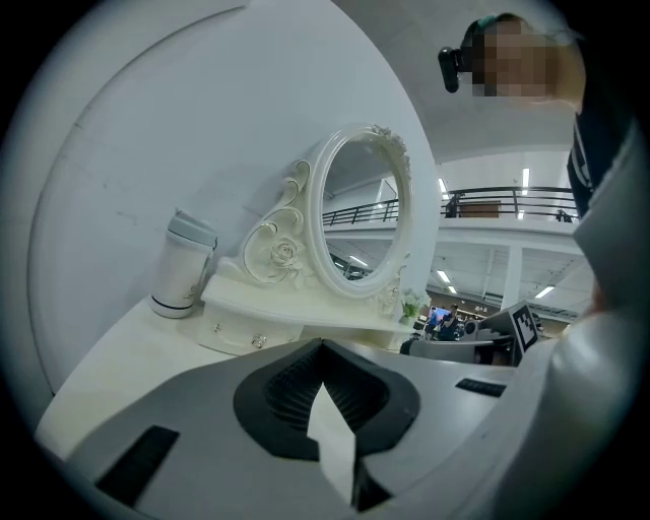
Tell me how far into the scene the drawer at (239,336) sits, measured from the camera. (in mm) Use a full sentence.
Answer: The drawer at (239,336) appears at a camera distance of 197 mm.
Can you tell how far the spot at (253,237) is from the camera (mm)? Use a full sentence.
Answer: The estimated depth of the spot at (253,237) from the camera is 306 mm.
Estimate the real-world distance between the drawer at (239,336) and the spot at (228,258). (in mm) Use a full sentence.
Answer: The 3D distance between the drawer at (239,336) and the spot at (228,258) comes to 177 mm.
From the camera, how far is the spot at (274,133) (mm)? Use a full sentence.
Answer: The camera sees the spot at (274,133) at a depth of 348 mm.
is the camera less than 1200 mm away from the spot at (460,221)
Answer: no
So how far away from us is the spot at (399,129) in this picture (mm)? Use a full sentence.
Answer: The z-distance from the camera to the spot at (399,129) is 683 mm.
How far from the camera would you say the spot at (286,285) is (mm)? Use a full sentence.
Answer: The depth at the spot at (286,285) is 370 mm.
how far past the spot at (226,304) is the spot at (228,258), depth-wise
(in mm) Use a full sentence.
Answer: Subtracting the depth of the spot at (226,304) from that of the spot at (228,258) gives 121 mm.
